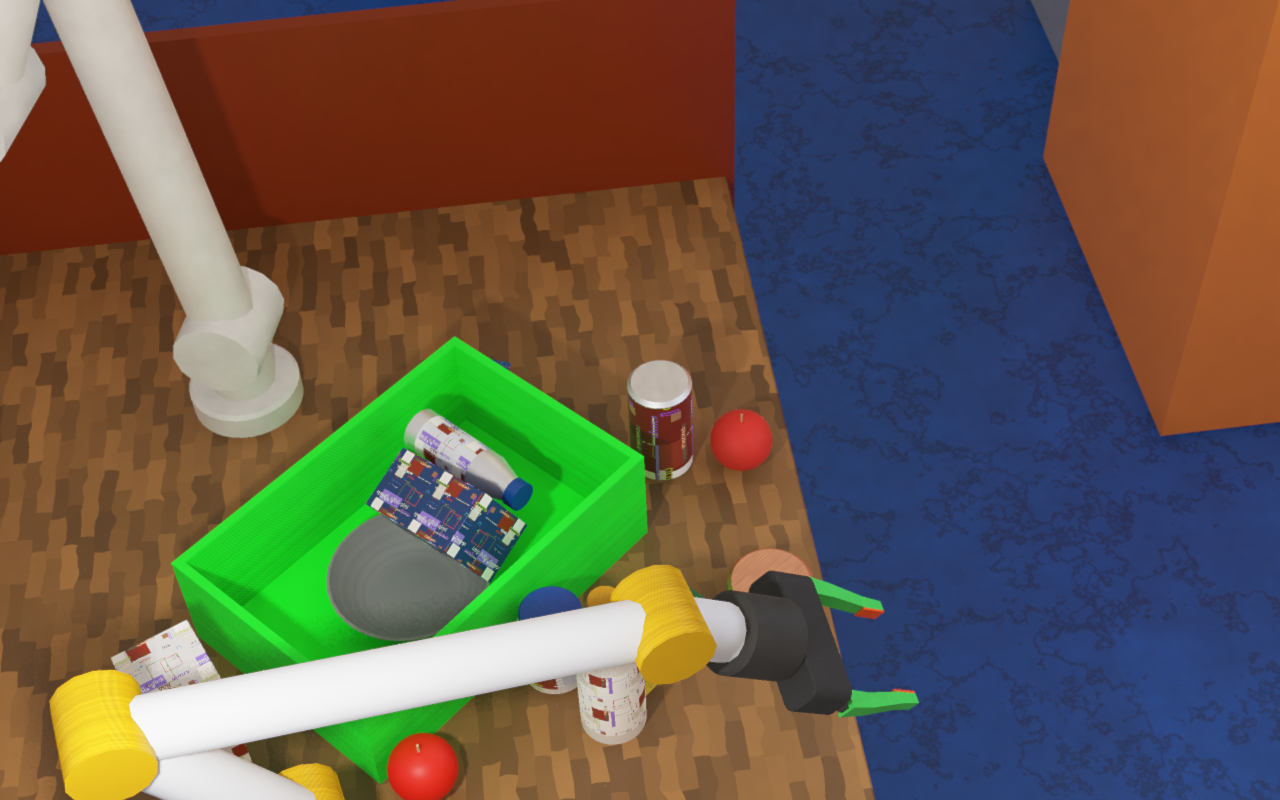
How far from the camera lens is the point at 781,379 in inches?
115.17

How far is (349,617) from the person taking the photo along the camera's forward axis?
5.852 ft

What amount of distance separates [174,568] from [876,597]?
1.206 m

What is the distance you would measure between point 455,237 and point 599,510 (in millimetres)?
543

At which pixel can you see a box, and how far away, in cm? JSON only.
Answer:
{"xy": [447, 514], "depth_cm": 173.6}

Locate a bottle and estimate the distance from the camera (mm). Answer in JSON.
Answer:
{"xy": [466, 458], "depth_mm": 1793}

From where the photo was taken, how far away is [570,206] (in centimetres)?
221.5

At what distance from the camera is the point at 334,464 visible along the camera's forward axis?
6.016 ft

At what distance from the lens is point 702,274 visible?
2.128m

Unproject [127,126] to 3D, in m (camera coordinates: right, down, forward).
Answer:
(-0.475, -0.253, 1.695)

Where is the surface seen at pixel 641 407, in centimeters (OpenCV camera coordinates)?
(0.2, 0.8, 184.1)

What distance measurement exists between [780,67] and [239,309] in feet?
5.885

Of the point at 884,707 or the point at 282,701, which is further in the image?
the point at 884,707

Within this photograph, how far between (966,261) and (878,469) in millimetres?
489

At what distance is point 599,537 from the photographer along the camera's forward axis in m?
1.798

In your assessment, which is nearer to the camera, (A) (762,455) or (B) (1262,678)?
(A) (762,455)

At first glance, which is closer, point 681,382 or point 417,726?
point 417,726

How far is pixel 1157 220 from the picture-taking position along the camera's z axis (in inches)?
107.06

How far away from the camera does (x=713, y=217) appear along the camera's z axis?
2193 mm
